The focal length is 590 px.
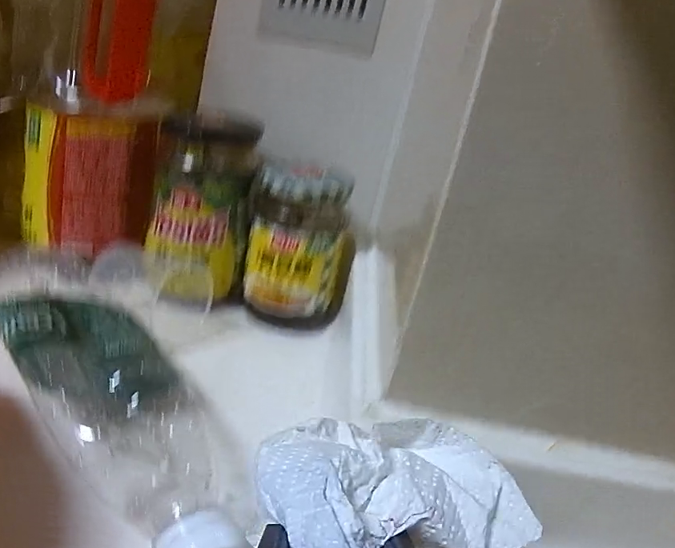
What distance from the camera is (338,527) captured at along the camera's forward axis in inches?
4.61

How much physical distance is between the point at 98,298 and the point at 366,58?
9.12 inches

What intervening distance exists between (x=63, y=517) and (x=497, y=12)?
23.6 cm

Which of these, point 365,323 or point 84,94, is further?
point 84,94

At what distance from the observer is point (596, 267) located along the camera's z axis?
20.1 centimetres

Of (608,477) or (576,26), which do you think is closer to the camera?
(576,26)

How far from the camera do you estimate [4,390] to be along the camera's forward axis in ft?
0.870

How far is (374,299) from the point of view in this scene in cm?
29.1

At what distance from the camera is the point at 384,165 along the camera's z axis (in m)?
0.409

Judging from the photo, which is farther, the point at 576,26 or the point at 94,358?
the point at 94,358

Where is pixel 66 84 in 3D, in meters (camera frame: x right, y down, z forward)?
(-0.172, -0.130, 0.351)

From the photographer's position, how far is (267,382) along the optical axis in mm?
320

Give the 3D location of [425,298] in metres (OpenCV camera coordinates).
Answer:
(0.031, 0.008, 0.209)

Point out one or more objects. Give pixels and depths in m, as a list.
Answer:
- crumpled white paper towel (385,486): 0.127 m

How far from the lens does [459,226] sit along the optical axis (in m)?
0.200

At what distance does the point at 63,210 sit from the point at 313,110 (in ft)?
0.586

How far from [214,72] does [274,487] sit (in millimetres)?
337

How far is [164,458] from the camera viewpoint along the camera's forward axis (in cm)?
20.7
